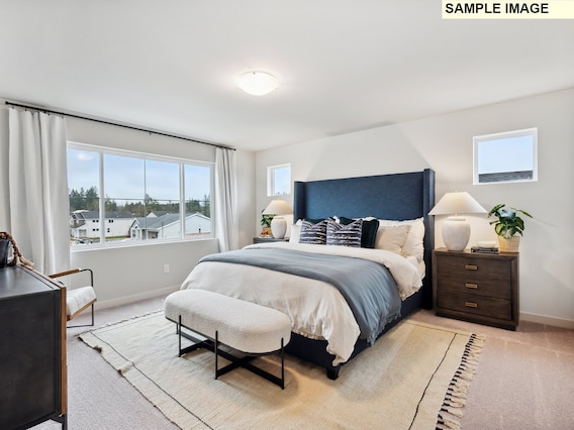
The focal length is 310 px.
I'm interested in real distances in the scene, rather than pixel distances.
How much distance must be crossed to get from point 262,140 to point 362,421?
165 inches

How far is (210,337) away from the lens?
7.16ft

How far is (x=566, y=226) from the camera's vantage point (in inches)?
123

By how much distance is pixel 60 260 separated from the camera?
339 centimetres

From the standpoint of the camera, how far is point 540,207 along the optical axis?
3.26m

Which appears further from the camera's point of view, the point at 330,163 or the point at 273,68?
the point at 330,163

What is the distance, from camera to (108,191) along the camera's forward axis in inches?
158

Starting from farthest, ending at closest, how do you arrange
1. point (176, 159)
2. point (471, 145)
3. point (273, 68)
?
point (176, 159) > point (471, 145) > point (273, 68)

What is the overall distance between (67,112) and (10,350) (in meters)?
3.61

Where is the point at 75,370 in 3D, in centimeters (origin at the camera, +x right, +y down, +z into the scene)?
(-159, 117, 223)

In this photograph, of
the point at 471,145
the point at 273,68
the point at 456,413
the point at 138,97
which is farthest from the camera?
the point at 471,145

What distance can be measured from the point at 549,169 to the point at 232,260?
11.0ft

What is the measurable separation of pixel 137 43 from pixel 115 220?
8.72 feet

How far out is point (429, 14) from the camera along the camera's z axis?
1.90 meters

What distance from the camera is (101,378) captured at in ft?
7.08

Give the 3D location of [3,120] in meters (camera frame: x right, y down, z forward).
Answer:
(-2.96, -0.99, 3.09)

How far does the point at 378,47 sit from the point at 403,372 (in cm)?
238

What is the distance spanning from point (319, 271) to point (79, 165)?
3.32 m

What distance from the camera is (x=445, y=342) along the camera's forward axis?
2.76 m

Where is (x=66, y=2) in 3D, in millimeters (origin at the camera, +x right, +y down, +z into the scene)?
(-1261, -1214, 1698)

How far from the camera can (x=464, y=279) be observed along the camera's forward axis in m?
3.27

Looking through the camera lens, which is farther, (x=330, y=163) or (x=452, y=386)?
(x=330, y=163)

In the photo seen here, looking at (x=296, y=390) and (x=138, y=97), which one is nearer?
(x=296, y=390)
